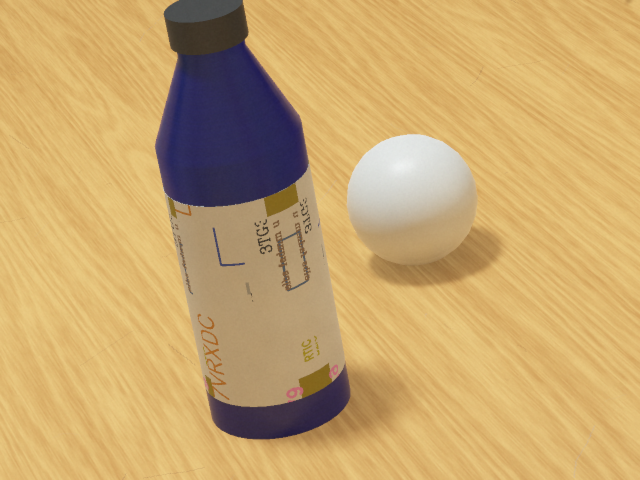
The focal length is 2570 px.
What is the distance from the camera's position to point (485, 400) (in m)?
1.006

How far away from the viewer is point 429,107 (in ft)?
4.181

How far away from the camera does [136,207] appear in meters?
1.224

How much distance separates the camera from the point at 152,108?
1.333m

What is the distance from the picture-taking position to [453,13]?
1384mm

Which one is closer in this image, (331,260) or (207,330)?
(207,330)

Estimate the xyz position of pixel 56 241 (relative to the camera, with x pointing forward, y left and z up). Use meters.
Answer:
(1.205, 0.124, -0.001)

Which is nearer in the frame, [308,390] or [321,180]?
[308,390]

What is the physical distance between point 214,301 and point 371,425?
80 millimetres

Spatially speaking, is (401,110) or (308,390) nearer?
(308,390)

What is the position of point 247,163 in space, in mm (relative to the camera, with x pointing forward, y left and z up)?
(955, 27, 28)

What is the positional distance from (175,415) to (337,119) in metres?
0.285

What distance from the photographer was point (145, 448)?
1016mm

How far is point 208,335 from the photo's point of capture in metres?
0.995

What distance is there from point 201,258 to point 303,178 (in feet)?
0.162

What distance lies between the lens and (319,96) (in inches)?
51.59

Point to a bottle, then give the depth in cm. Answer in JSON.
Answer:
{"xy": [247, 232], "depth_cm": 96.7}

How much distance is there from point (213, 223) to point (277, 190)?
27 millimetres
